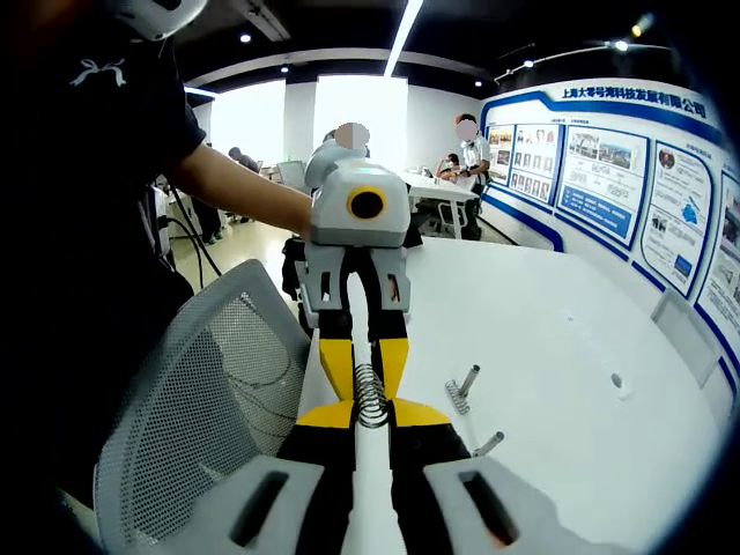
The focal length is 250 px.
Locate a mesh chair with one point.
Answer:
(197, 393)

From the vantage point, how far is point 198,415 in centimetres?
17.8

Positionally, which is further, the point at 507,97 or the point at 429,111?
the point at 429,111

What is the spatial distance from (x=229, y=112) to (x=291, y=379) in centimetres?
546.6

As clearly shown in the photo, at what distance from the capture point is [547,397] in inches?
11.28

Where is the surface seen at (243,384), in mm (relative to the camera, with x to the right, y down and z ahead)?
(-164, 123, 257)

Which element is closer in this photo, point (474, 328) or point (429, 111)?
point (474, 328)

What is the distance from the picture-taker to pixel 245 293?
0.295 m

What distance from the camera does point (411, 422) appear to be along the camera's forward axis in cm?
8.5

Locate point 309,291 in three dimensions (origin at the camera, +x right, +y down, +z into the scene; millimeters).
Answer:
(-46, 4, 170)

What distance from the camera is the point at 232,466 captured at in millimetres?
182

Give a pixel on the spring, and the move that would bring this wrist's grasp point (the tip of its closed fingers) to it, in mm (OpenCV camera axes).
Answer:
(370,396), offset (-6, -3, -4)

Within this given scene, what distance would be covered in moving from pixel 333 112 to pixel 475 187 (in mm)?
3031

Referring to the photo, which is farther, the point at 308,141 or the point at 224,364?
the point at 308,141

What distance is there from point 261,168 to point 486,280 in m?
4.486

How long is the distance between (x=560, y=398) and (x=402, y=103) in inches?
188.08

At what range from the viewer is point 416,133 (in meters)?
3.791

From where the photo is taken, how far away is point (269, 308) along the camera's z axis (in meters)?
0.332

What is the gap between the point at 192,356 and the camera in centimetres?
20.1
